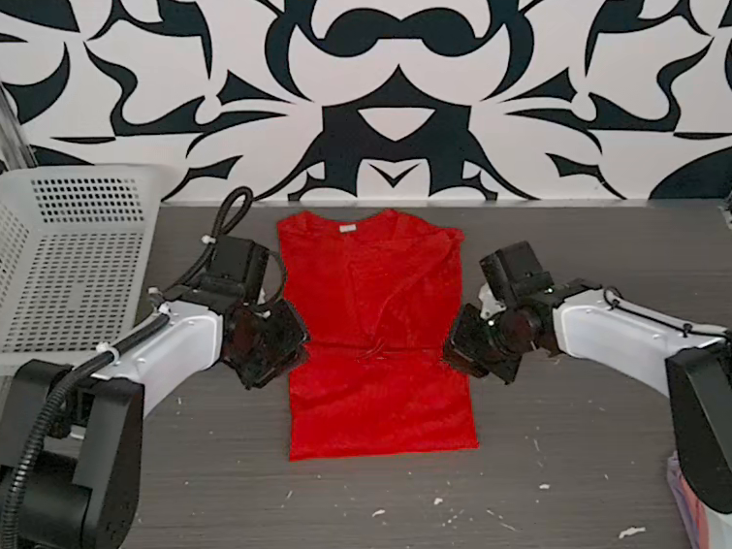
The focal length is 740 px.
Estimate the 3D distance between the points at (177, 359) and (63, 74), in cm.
64.7
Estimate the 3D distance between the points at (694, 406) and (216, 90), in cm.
82.9
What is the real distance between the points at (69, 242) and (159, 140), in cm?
22.0
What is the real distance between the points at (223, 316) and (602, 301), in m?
0.368
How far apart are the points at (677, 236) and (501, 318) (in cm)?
52.6
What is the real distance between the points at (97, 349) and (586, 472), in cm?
64.4
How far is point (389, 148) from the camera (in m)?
1.201
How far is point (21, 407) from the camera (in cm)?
51.8
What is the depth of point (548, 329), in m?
0.755
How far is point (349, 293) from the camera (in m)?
1.107
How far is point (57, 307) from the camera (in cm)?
109.5
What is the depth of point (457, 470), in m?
0.935
